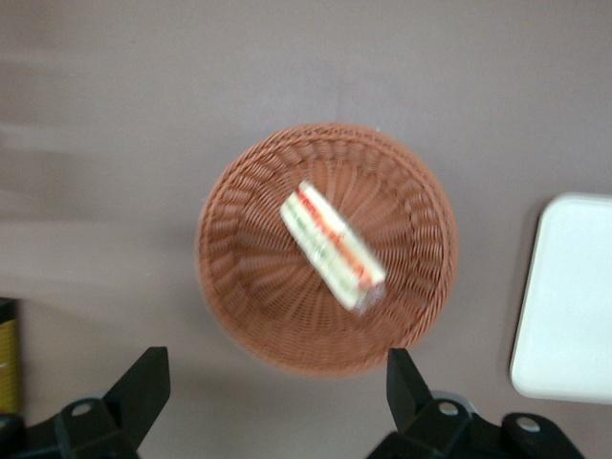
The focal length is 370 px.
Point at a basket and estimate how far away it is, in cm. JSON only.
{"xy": [249, 288], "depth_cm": 47.0}
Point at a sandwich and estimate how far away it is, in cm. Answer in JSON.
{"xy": [332, 247], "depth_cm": 37.0}
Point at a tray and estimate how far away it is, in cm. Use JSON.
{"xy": [570, 295], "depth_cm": 47.7}
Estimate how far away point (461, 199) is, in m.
0.458
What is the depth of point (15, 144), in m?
0.452
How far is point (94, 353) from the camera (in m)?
0.501
